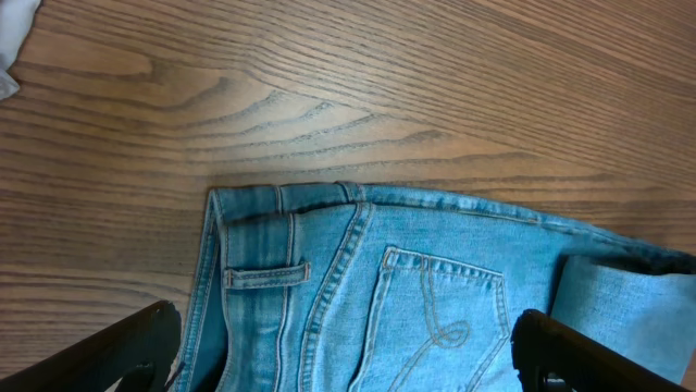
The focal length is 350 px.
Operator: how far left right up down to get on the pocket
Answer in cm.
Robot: 6.9 right, 13.5 down
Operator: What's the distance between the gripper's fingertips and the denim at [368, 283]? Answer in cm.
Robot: 13.9
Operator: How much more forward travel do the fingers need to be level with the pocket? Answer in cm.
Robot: 12.8
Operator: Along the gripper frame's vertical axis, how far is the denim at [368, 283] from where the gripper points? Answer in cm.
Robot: 8.1 down
